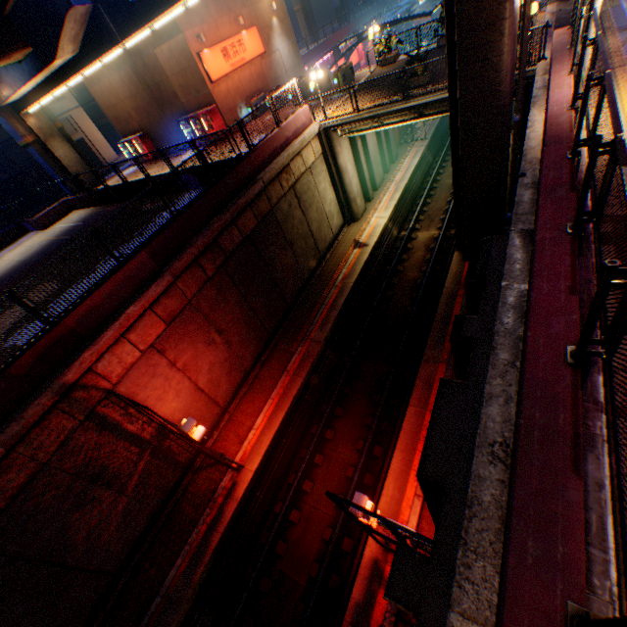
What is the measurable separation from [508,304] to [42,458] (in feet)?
37.3

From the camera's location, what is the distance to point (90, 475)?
364 inches

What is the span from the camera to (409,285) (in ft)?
55.0

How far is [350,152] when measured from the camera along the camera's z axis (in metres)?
18.6

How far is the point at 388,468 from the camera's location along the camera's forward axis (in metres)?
10.9

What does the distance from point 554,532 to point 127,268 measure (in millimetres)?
10944

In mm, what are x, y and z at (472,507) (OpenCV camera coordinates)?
(1736, 2120, 3418)

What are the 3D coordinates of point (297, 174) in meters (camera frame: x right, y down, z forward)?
(-0.82, -7.03, 15.91)

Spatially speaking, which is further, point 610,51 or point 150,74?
point 150,74

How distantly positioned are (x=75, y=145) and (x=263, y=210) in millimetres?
23051

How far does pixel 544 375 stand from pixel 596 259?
1813 millimetres

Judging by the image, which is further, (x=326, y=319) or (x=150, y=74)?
(x=150, y=74)

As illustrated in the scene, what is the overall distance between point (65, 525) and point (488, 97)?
59.2ft

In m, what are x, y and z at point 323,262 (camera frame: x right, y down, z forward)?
(0.61, -3.07, 18.69)

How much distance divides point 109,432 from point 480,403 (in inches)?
404

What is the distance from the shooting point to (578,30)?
758 cm

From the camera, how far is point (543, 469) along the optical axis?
281 cm

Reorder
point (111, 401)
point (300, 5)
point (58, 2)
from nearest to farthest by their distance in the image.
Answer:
point (111, 401) → point (58, 2) → point (300, 5)

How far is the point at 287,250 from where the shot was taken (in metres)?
15.9

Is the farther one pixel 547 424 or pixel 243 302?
pixel 243 302

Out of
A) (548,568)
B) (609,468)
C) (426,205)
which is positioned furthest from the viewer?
(426,205)

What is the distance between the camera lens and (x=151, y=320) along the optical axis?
10258mm

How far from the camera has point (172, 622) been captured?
905 cm
